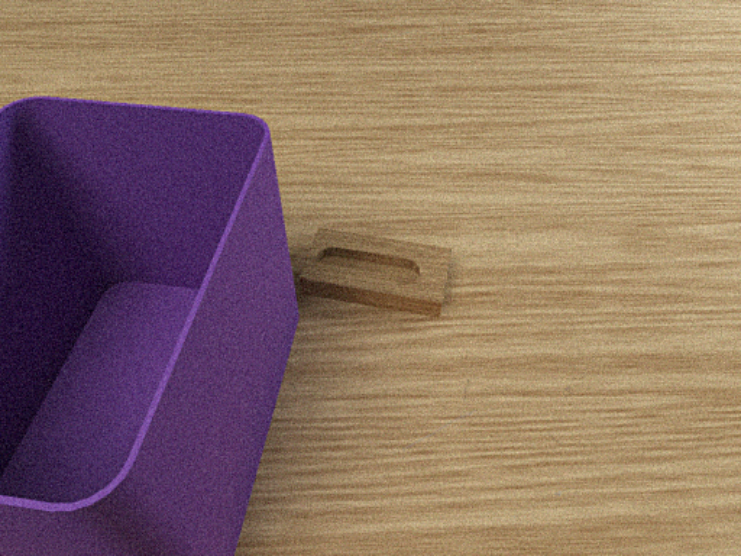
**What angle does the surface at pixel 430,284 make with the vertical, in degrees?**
90°

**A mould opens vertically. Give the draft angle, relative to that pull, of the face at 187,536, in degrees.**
0°

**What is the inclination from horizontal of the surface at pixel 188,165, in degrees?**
90°

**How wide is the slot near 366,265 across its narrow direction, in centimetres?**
2.1 centimetres

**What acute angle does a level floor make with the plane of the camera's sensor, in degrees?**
40°

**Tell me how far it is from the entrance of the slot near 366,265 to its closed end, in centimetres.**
0.8 centimetres

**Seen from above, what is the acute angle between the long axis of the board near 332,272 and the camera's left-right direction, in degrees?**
12°

